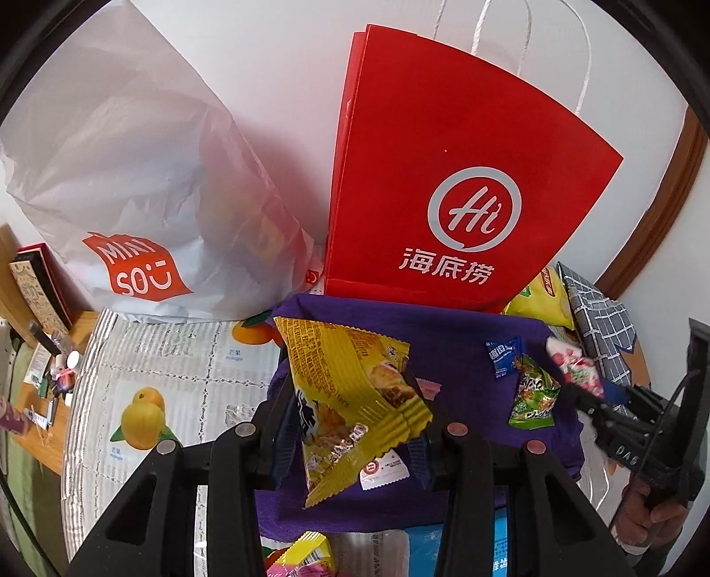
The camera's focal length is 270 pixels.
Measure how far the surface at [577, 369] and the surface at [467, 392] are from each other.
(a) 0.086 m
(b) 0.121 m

b

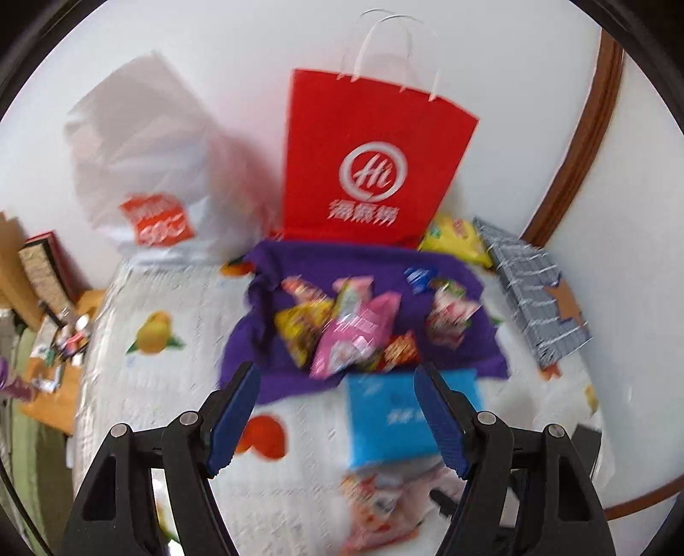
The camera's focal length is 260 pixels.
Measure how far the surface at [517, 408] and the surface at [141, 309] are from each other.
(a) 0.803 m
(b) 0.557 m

b

